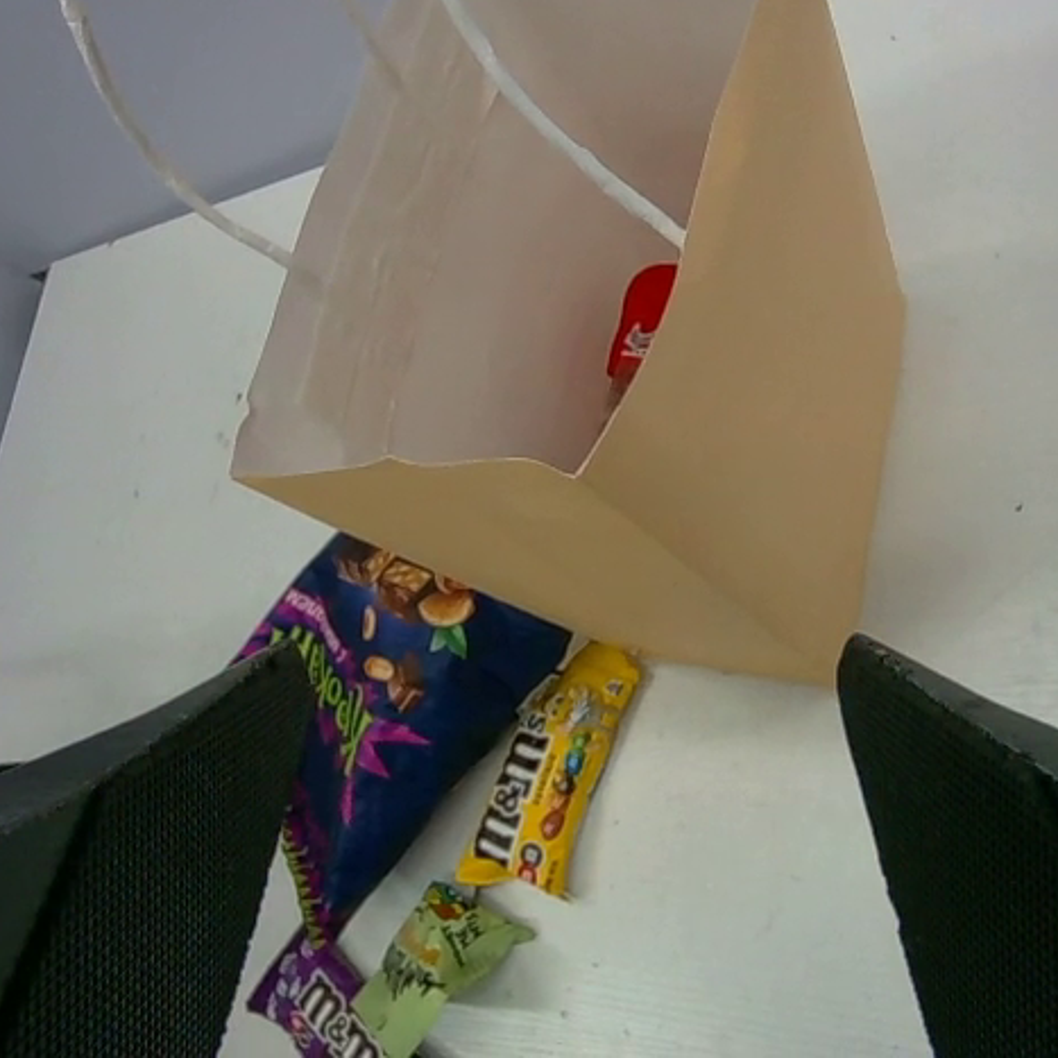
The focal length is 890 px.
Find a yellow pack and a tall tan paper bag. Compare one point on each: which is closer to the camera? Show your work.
Yellow pack: at (560, 741), depth ≈ 45.2 cm
Tall tan paper bag: at (431, 388), depth ≈ 31.5 cm
Comparison: 31.5 < 45.2
Answer: tall tan paper bag
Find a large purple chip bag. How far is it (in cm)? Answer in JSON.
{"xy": [424, 667], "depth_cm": 43.9}
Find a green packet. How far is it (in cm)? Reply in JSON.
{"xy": [451, 943], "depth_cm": 42.8}
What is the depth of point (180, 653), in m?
0.625
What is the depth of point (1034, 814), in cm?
8.5
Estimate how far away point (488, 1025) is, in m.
0.443
